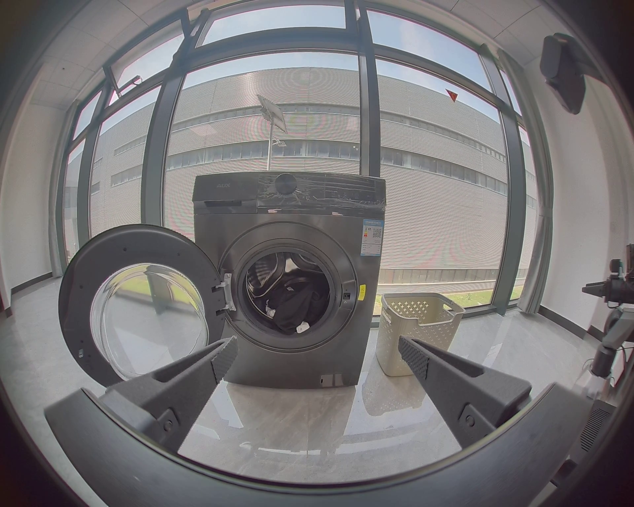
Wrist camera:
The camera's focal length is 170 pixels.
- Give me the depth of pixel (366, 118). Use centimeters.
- about 81.2 cm
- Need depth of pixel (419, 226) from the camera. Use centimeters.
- about 100.3 cm
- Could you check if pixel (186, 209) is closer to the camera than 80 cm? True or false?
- false
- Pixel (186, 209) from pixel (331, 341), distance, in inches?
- about 48.4 in
